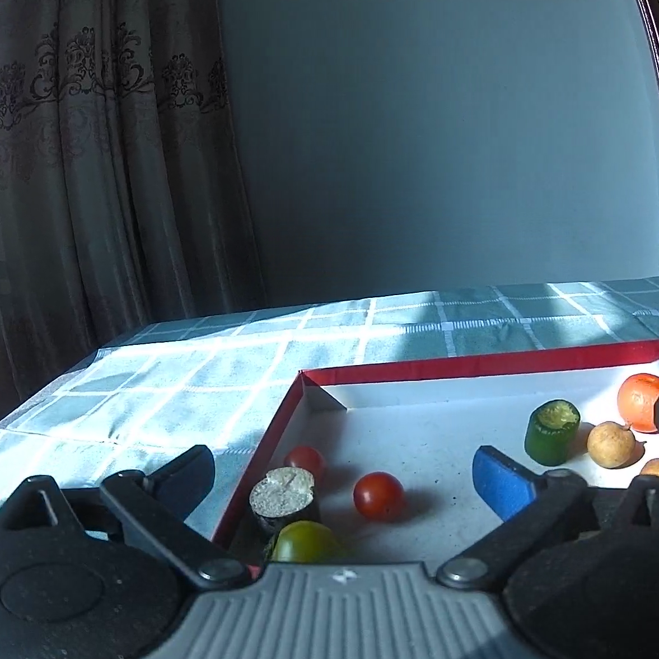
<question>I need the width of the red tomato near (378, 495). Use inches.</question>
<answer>1.0 inches</answer>
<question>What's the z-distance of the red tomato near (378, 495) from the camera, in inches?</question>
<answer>7.9 inches</answer>
